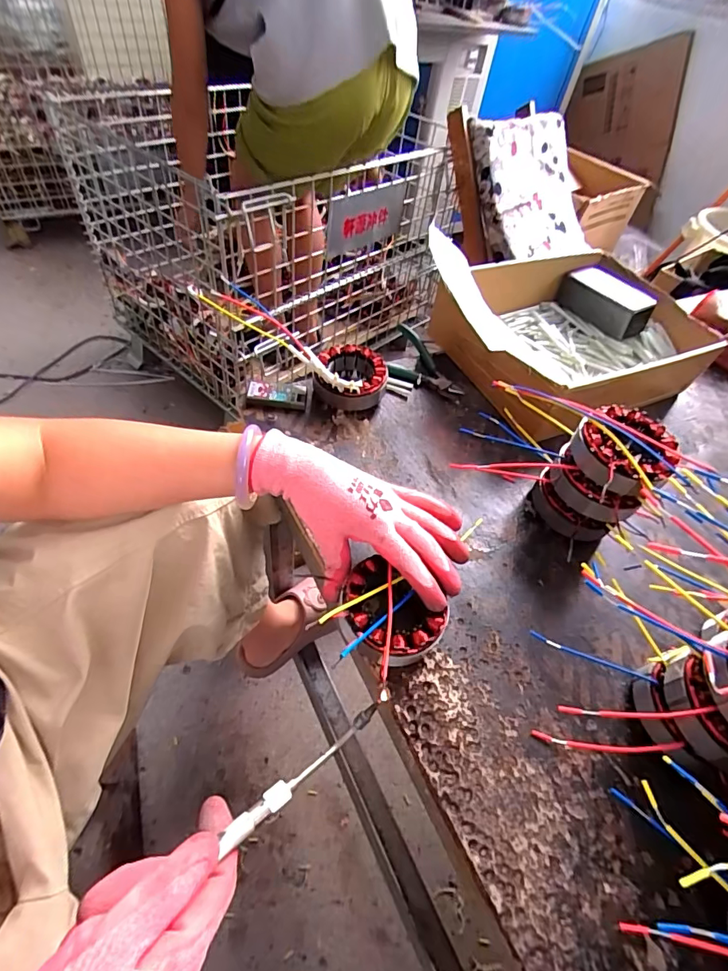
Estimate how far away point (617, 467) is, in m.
0.403
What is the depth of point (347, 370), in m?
0.531
